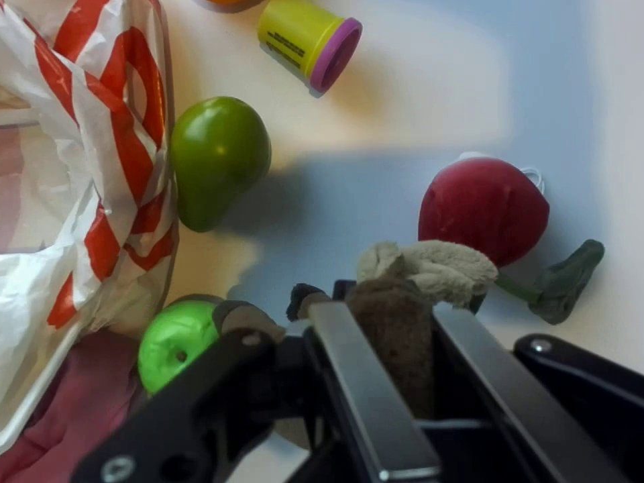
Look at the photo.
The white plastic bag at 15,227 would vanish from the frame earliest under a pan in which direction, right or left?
Right.
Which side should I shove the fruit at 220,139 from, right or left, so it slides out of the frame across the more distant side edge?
Left.
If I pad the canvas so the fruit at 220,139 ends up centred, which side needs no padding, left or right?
Right.
